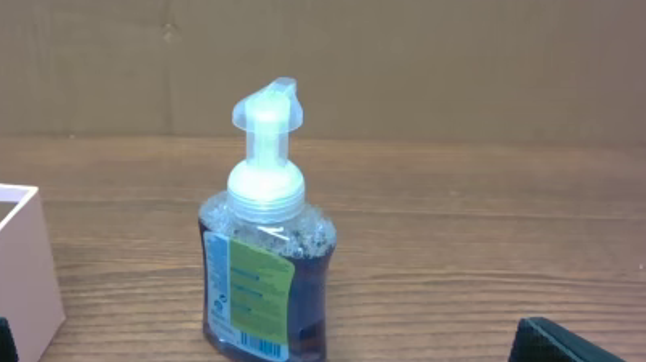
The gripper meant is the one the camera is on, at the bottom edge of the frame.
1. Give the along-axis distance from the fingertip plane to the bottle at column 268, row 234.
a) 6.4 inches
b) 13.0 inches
a
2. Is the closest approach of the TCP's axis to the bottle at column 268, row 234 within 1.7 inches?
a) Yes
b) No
b
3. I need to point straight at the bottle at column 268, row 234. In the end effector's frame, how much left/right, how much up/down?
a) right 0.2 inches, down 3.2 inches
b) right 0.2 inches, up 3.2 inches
a
